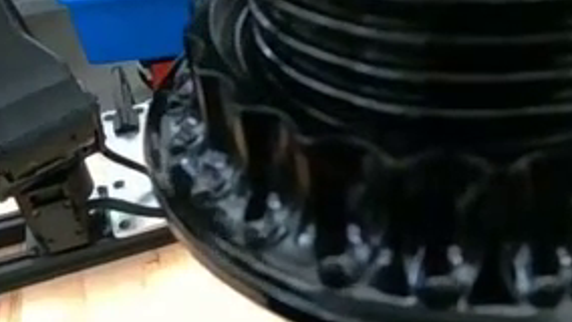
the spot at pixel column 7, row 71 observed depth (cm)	45.0
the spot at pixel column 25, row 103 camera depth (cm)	45.1
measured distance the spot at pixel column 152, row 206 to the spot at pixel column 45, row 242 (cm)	8.4
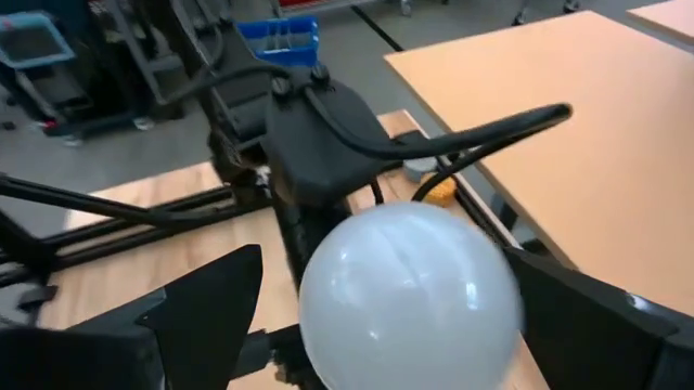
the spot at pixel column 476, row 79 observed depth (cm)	90.0
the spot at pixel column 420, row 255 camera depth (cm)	9.2
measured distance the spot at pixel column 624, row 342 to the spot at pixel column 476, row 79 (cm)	94.1
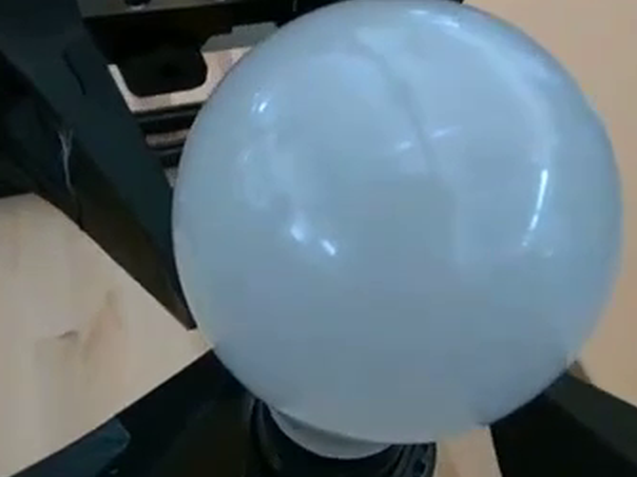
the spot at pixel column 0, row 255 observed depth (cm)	56.8
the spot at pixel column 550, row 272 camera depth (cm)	6.5
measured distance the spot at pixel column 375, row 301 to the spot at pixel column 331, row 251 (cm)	0.7
